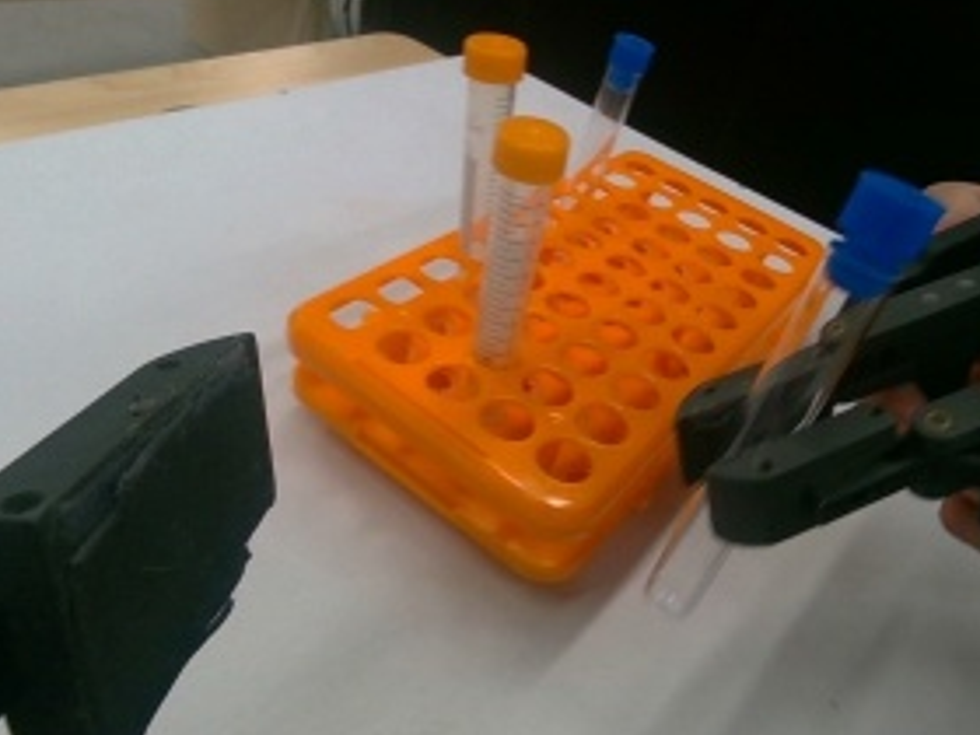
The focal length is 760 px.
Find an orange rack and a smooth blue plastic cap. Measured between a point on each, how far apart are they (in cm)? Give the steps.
Orange rack: pixel (526, 446), depth ≈ 23.0 cm
Smooth blue plastic cap: pixel (890, 215), depth ≈ 13.0 cm
Gap in the image plane ≈ 8.3 cm
Depth gap = 23.0 - 13.0 = 10.0 cm
Straight-line distance = √(gap in the image plane² + depth gap²) = √(8.3² + 10.0²) = 13.0 cm
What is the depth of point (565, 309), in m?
0.29
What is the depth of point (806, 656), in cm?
25.4
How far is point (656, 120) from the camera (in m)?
1.22
